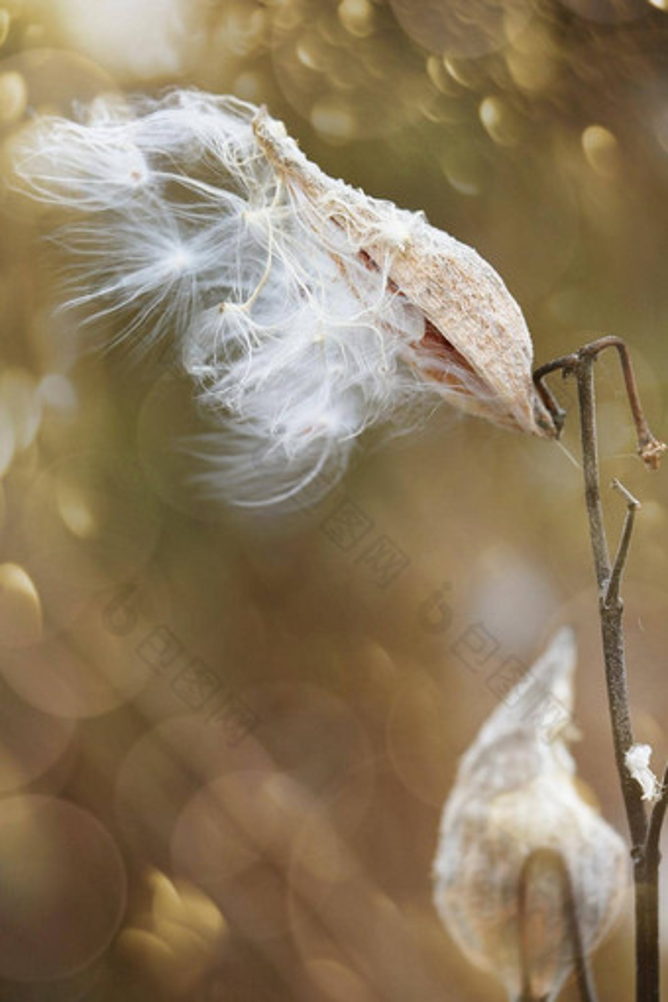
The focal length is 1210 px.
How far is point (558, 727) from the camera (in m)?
0.28
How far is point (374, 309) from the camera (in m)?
0.26
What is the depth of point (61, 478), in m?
0.32
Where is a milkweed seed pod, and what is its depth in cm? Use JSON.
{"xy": [276, 287], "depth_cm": 27.8}
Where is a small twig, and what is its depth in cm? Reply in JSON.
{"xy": [621, 545], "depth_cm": 23.9}
